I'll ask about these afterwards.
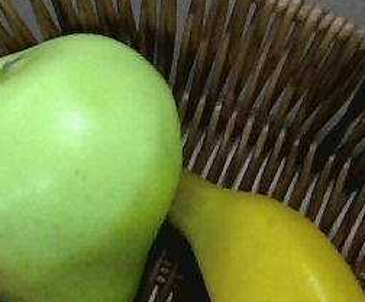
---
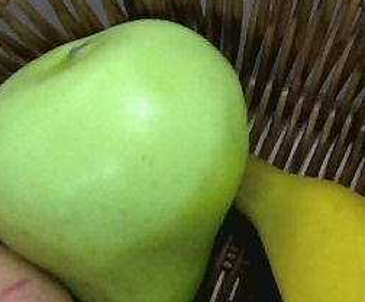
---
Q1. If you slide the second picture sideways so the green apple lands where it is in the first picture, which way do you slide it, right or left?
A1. left

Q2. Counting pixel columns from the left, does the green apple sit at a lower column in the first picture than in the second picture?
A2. yes

